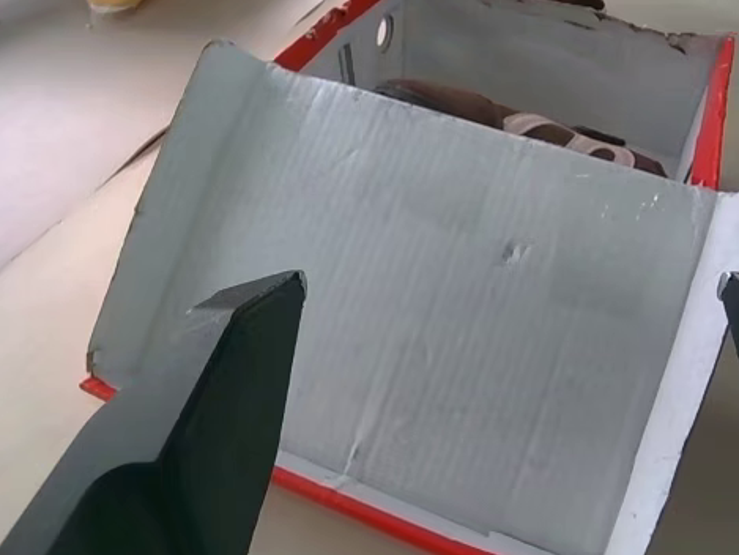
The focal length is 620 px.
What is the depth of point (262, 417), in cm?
8.3
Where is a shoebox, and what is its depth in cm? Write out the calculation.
Position in the image: (511, 333)
Endpoints: (163, 148), (719, 346)
Size in pixels = sqrt((719 - 163)**2 + (346 - 148)**2) = 590 px
Real size ~ 21.3 cm
Distance from the camera = focal length * real size / size in pixels = 620 * 21.3 / 590 = 22.4 cm
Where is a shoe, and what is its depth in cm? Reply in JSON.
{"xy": [457, 103], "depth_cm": 26.3}
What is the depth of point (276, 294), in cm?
8.9
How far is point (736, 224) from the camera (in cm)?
20.3
